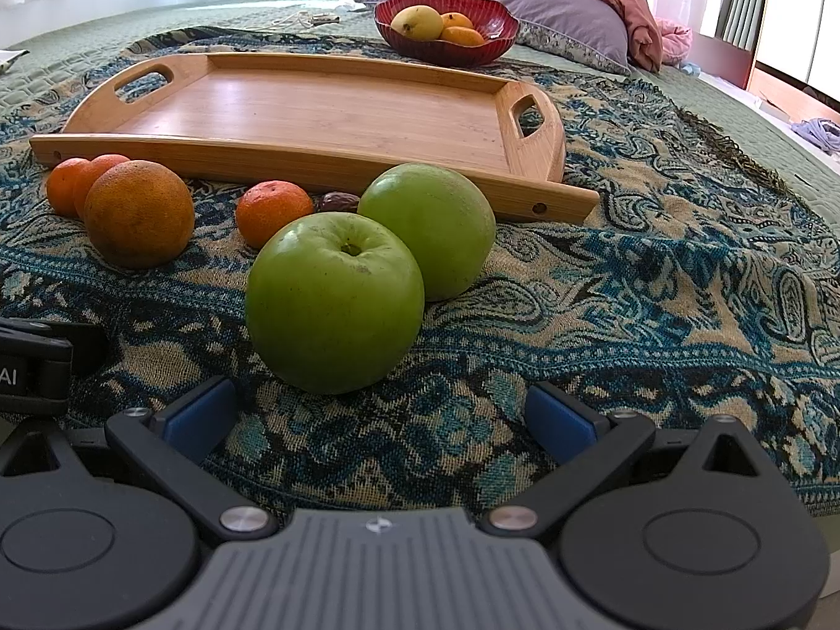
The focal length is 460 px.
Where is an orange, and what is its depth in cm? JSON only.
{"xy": [274, 203], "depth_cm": 20.0}
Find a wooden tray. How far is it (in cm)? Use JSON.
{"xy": [322, 122], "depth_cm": 32.3}
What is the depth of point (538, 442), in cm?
12.4
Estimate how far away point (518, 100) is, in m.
0.36
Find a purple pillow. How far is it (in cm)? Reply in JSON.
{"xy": [563, 21], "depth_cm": 82.1}
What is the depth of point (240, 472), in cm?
12.6
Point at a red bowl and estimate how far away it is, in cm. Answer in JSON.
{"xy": [494, 21], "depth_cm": 62.6}
